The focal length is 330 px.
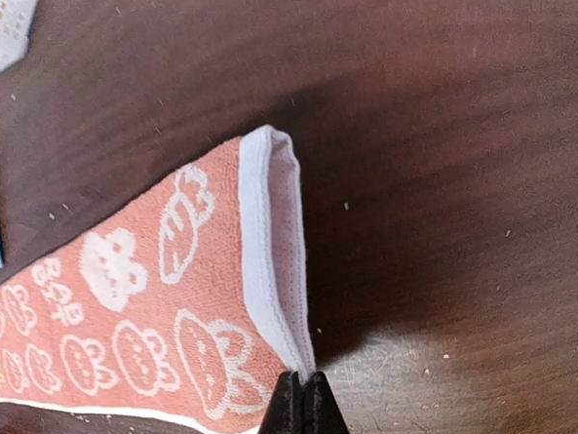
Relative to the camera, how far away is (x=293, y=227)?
12.4 centimetres

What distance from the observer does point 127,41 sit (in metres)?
0.184

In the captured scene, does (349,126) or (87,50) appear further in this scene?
(87,50)

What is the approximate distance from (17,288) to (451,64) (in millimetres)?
356

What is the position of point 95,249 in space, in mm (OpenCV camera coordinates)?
(-122, 21, 184)

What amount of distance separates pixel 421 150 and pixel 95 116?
0.667 feet

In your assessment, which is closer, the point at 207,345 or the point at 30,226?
the point at 207,345

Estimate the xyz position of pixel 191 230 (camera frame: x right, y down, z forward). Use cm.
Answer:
(-4.5, 0.6, 14.9)

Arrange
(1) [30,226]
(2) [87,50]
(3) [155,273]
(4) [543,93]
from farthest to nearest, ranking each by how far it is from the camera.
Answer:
1. (1) [30,226]
2. (2) [87,50]
3. (3) [155,273]
4. (4) [543,93]

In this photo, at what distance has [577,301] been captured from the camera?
0.113 metres

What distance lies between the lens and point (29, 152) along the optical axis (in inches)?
8.67

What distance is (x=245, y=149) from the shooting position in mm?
125

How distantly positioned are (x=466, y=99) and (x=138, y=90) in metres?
0.183

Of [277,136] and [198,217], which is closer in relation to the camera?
[277,136]

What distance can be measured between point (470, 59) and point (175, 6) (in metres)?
0.174

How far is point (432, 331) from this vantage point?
135 mm

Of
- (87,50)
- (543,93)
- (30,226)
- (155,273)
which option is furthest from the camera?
(30,226)

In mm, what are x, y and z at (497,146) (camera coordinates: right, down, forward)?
(93, -31, 125)

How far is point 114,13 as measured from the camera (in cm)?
18.9

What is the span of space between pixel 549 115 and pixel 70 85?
0.308m

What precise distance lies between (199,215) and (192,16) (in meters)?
0.123

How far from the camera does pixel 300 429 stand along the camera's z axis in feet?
0.217

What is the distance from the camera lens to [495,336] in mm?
126
